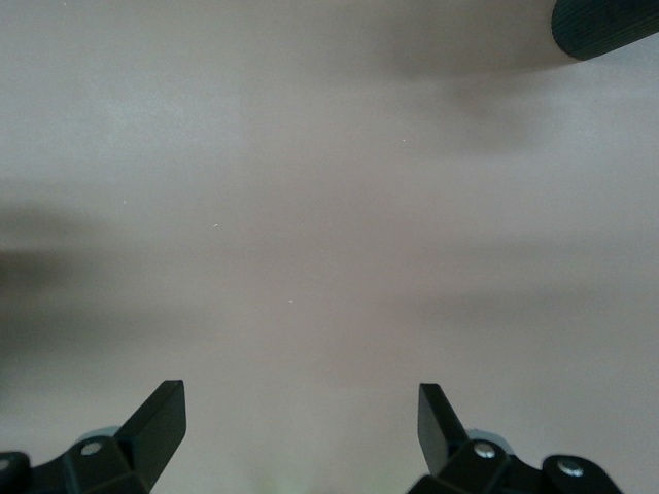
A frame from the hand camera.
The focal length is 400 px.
[request] Out of the spot at pixel (218, 56) and the black cylinder seen at (608, 25), which one is the farther away?
A. the black cylinder seen at (608, 25)
B. the spot at pixel (218, 56)
[reply] B.
[request] Is the separation between the spot at pixel (517, 439) and the camera under 120cm?
A. Yes
B. No
[reply] A.
[request] How much distance separates the camera from the spot at pixel (397, 48)?
A. 50.6cm
B. 74.4cm
[reply] A.
[request] What distance separates the spot at pixel (504, 376) from the camera?
A. 122.8cm
B. 251.3cm
C. 29.3cm
D. 60.0cm
[reply] D.
[request] How far into the scene is the spot at pixel (439, 363), counting from the camera?
A. 24.6cm
B. 38.3cm
C. 59.7cm
D. 15.8cm
[reply] C.
